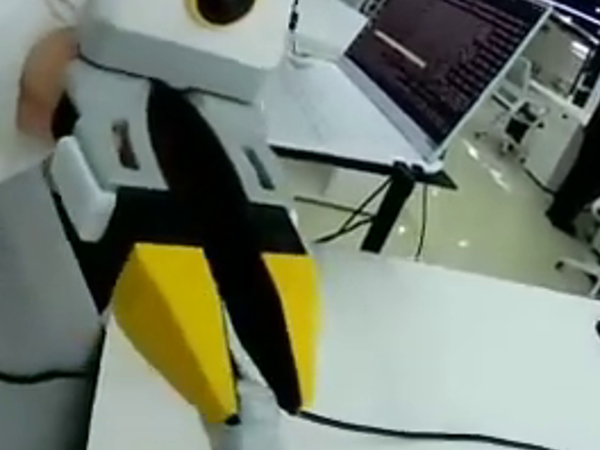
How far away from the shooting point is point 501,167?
3.86m

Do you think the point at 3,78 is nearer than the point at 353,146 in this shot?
Yes

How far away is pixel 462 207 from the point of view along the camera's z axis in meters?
2.88

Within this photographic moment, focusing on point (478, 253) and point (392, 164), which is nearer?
point (392, 164)

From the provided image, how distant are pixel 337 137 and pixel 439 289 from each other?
0.25 metres

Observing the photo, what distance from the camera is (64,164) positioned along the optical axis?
0.456 feet

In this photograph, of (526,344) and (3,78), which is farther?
(526,344)

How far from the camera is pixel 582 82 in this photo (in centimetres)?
480.8

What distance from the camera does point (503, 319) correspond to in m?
0.63

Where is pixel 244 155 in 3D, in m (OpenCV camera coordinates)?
(-0.021, -0.026, 0.178)

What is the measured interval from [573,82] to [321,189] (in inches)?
174.82

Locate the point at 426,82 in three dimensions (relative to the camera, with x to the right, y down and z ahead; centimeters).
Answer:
(16.6, -18.7, 59.4)

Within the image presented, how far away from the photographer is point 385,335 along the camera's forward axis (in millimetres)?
520

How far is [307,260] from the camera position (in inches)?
6.16

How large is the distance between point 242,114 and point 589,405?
61.7 cm

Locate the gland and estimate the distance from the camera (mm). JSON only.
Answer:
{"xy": [251, 444], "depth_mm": 114}

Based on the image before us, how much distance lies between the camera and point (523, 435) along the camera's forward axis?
45.8cm

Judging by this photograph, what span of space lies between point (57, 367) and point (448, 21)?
0.61 metres
